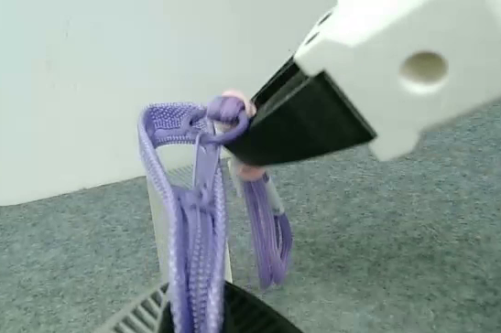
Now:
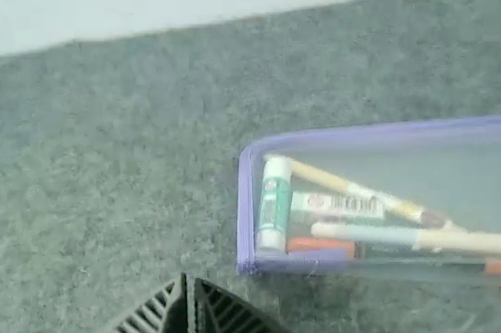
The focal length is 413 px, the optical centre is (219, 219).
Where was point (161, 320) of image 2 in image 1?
on the gripper
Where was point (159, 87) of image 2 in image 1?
[75, 240]
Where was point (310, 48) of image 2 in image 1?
hidden
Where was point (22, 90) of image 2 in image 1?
out of view
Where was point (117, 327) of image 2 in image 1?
on the gripper
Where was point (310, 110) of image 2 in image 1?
hidden
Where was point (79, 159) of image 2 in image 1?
out of view
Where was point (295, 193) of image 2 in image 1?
hidden
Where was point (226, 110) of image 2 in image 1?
[136, 254]
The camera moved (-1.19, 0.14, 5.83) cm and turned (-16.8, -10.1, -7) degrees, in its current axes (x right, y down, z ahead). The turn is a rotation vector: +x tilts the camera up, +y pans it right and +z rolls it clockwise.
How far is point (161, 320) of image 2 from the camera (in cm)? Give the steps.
In image 1: it moves with the camera, so can't triangulate
Depth by eye ~ 10.6 cm
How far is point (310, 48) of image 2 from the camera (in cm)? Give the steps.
In image 1: hidden, so can't triangulate
Depth by eye ~ 41.0 cm
